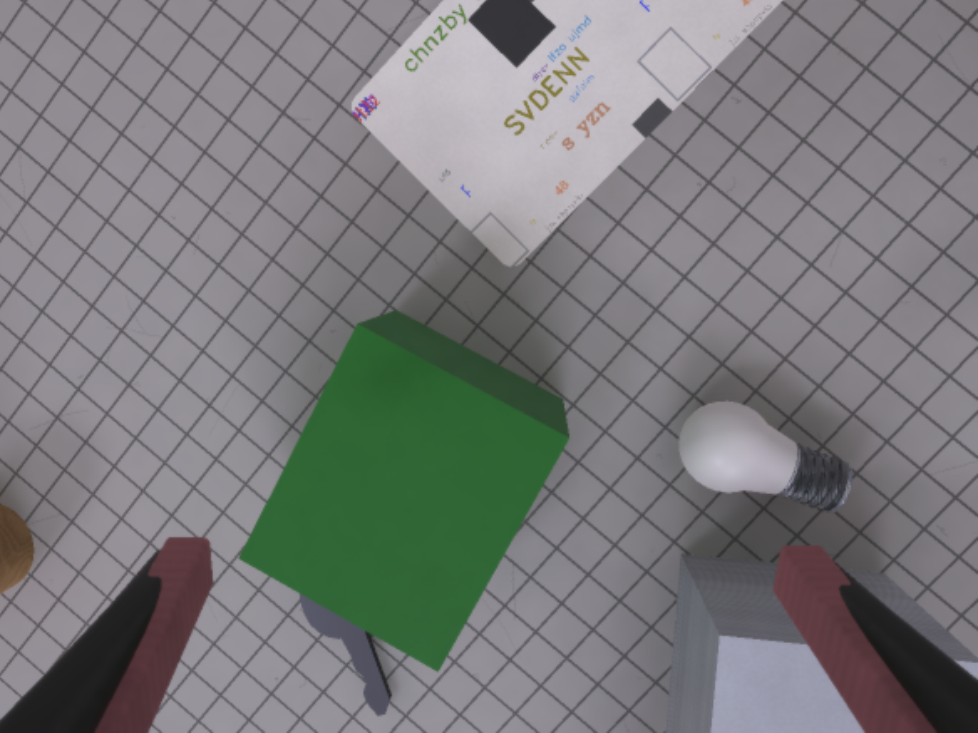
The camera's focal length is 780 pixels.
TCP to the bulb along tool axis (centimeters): 4
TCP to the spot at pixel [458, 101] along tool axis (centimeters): 9
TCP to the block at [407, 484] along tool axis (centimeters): 3
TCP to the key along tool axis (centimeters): 6
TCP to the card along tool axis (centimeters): 8
